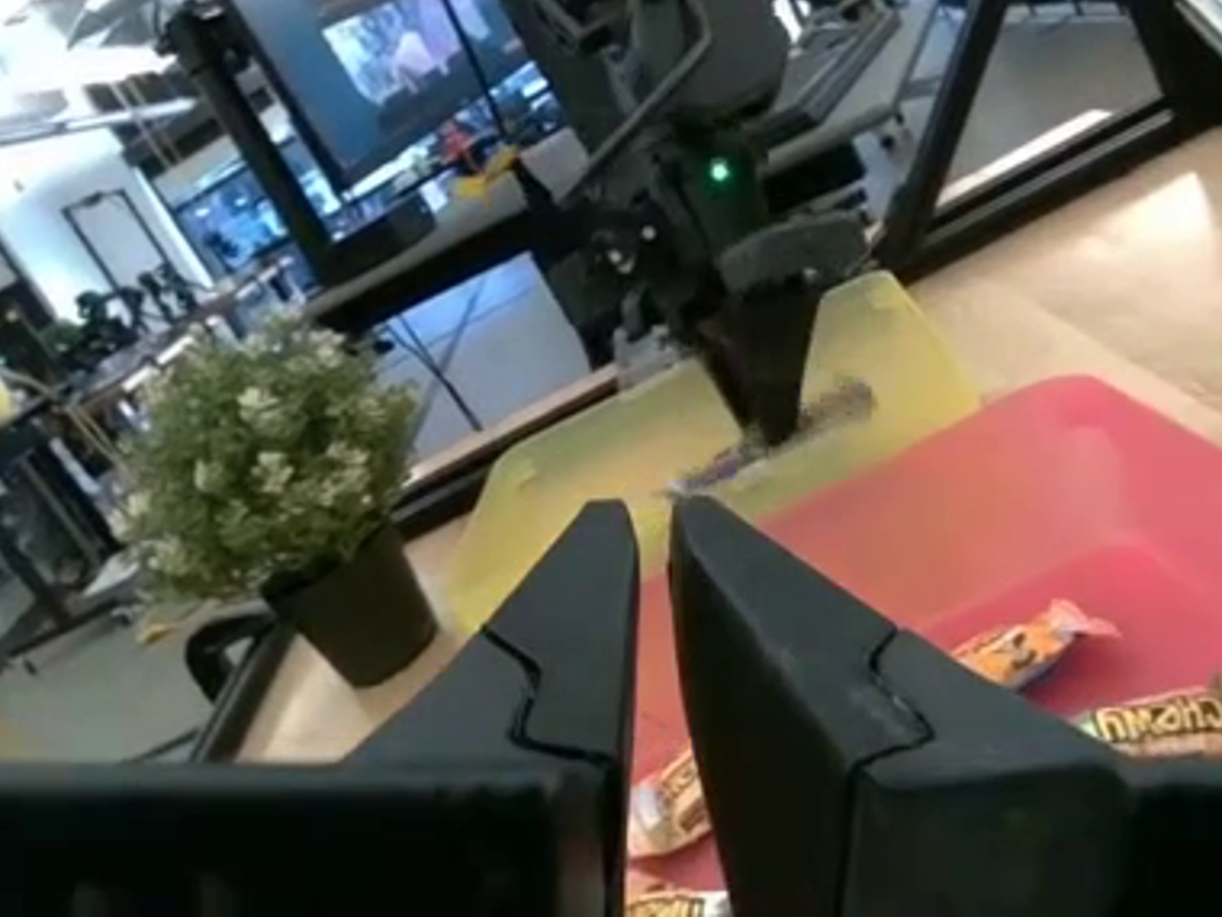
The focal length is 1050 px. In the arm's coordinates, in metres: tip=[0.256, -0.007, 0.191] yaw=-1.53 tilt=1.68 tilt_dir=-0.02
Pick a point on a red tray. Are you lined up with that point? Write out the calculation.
Red tray: at (1062, 500)
Where the gripper would land if lowered straight down: below the image
Gap right in the image ~ 0.109 m
Gap up in the image ~ 0.257 m
Image right, in the arm's axes = (cos(yaw), sin(yaw)) = (cos(-1.53), sin(-1.53)) = (0.041, -0.999)
Image up, in the arm's axes = (-sin(yaw), cos(yaw)) = (0.999, 0.041)
Move = gap right * image right + gap up * image up = 0.109 * (0.041, -0.999) + 0.257 * (0.999, 0.041) = (0.261, -0.098) m
New position = tip + move = (0.256, -0.007) + (0.261, -0.098) = (0.517, -0.105) m
Length of the move = sqrt(0.261**2 + (-0.098)**2) = 0.279 m
Lined up (within 0.02 m)? 0.279 >= 0.02, so no
